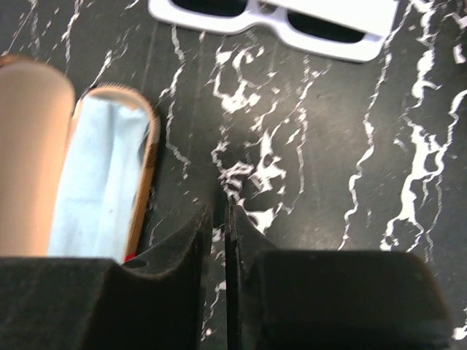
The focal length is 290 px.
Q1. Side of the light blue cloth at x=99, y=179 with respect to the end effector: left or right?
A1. Left.

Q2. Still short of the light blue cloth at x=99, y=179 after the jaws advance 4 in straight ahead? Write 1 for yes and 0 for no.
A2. 0

